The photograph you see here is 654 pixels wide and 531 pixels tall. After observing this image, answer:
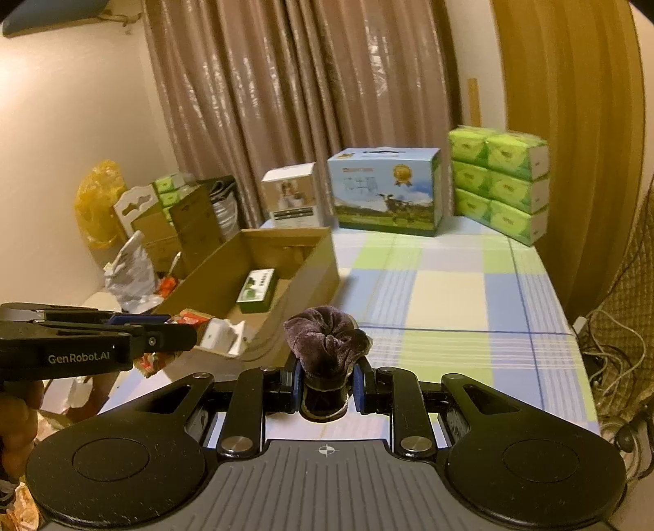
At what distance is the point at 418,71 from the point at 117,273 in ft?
5.661

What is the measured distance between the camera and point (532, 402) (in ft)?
1.072

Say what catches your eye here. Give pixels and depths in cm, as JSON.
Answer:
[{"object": "dark purple velvet scrunchie", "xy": [325, 341], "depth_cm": 12.2}, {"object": "box", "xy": [310, 261], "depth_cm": 50.2}]

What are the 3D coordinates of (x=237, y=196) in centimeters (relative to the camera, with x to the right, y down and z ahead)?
(-54.9, -54.5, 182.4)

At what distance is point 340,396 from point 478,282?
537 mm

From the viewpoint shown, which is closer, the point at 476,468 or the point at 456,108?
the point at 476,468

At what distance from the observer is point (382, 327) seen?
20.45 inches

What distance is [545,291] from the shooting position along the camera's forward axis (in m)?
0.493

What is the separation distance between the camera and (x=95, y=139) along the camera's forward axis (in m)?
1.298

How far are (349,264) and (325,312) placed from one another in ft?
1.859

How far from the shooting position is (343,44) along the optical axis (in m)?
1.226

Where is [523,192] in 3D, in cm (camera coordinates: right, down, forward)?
(44.9, -20.4, 56.4)

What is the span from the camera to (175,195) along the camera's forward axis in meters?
1.467

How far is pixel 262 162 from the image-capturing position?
1728 millimetres

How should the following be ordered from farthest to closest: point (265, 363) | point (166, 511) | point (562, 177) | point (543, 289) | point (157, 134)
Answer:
point (157, 134) > point (562, 177) > point (543, 289) > point (265, 363) > point (166, 511)

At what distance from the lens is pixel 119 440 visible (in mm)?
49

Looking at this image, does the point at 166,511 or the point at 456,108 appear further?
the point at 456,108

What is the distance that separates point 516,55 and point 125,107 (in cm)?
211.9
